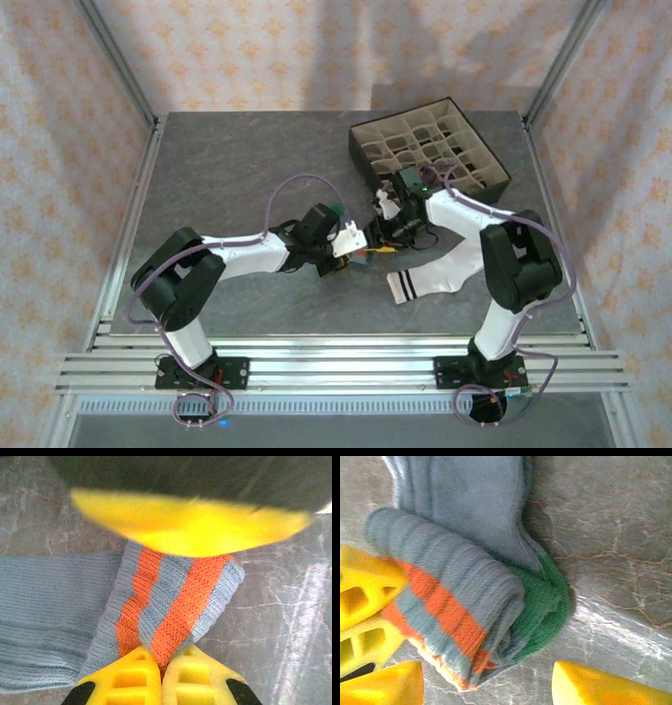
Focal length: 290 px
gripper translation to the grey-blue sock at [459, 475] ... Left 0.5 in; up 2.1 in; forward 2.7 in
